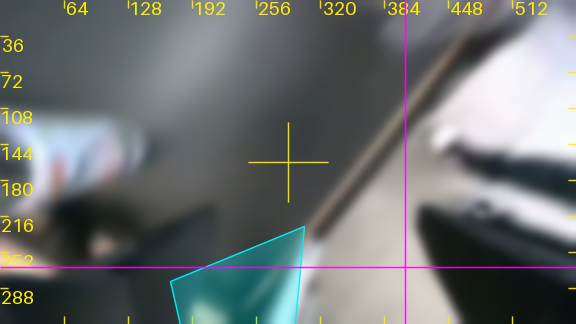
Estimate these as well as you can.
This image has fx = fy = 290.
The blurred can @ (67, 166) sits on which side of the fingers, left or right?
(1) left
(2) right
(1) left
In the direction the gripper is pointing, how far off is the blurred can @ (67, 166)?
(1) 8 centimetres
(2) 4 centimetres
(1) 8 centimetres
